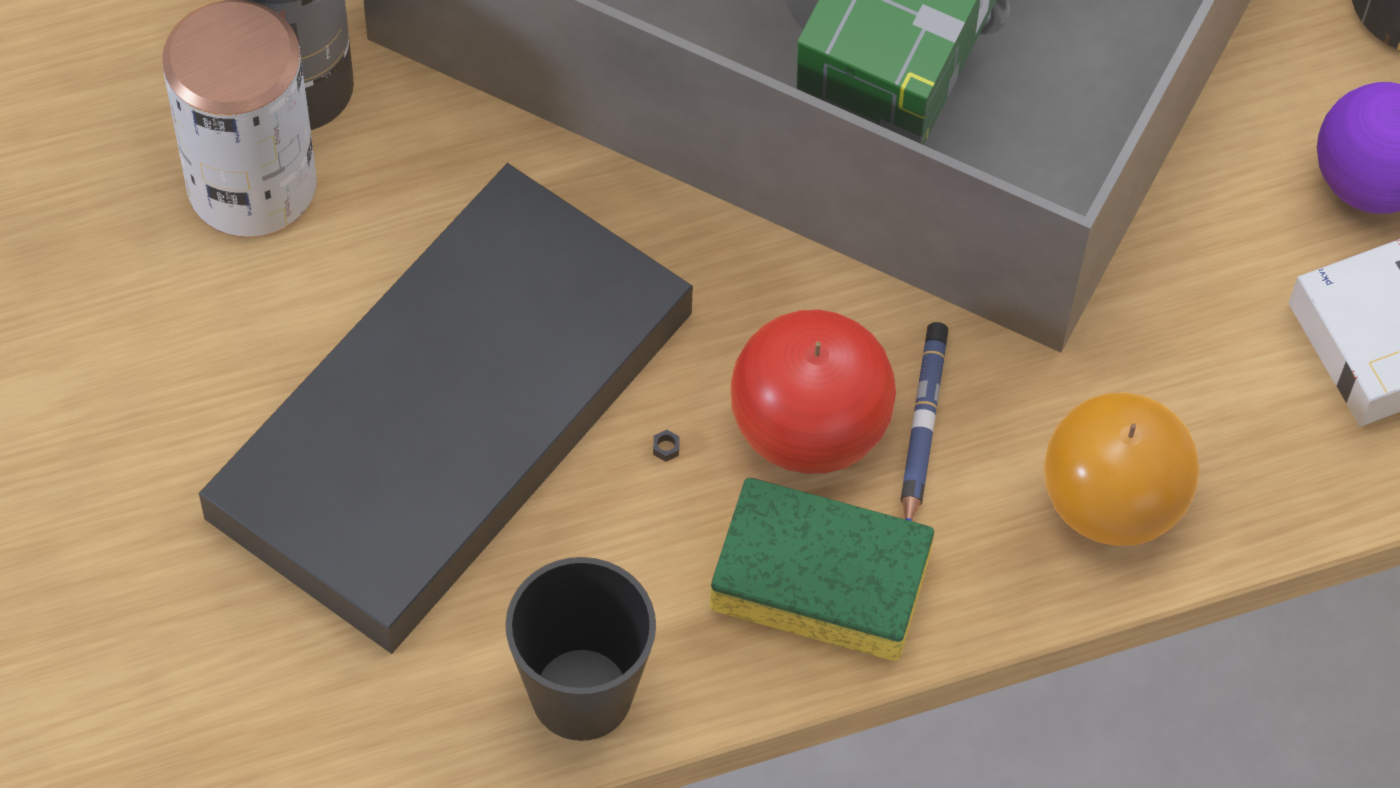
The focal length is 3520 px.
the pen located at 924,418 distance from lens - 173 centimetres
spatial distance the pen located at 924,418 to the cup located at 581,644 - 21 centimetres
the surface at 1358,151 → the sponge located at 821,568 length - 35 centimetres
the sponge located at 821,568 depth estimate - 167 centimetres
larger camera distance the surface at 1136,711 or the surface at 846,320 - The surface at 1136,711
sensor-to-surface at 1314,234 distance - 180 centimetres
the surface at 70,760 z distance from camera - 165 centimetres
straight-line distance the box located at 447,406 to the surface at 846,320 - 20 centimetres
